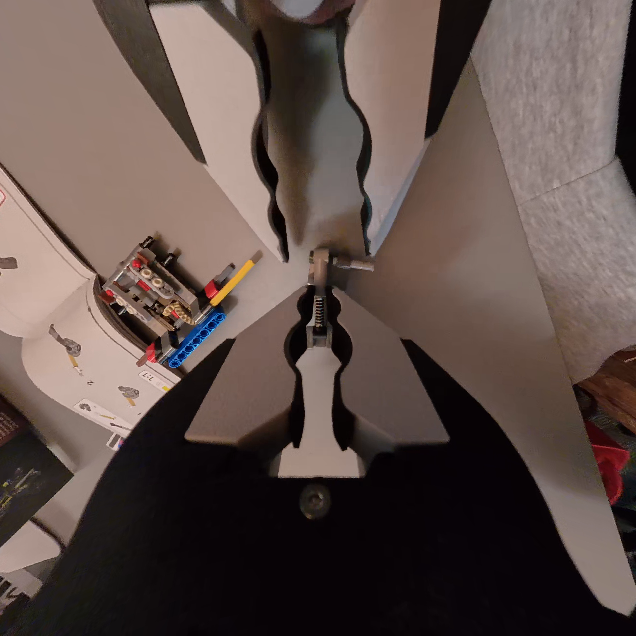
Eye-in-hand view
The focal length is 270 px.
Question: distance camera point [258, 10]
Give it in centimetres.
Answer: 13.3

Question: Is it the case that point [416, 26] lies farther from the camera than point [511, 79]? Return a boolean.
Answer: False

Question: Which is nearer to the camera, would you say: point [60, 390] or point [430, 457]?
Answer: point [430, 457]

Question: How far away from the viewer does point [420, 96] sit (centimetres)?
Answer: 8.3

Question: Please verify whether the lens is less than 6.3 cm from point [237, 200]. Return a boolean.
Answer: False

